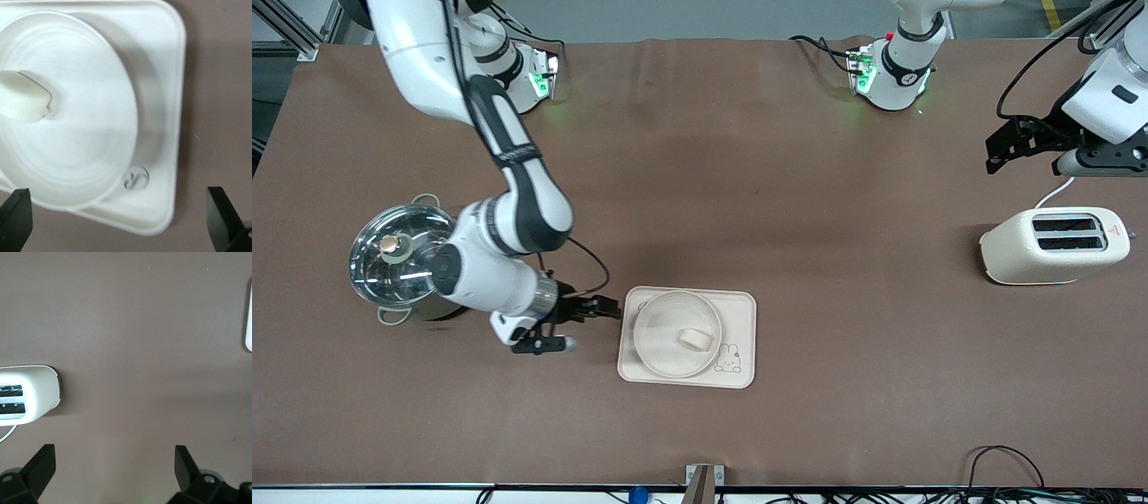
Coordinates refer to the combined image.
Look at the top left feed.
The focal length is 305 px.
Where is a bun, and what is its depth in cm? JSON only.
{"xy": [20, 95], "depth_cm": 30.8}
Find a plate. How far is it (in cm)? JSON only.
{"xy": [87, 128], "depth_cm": 31.1}
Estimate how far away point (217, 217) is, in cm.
12.9
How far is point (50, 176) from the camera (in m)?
0.34
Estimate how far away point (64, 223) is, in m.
0.34
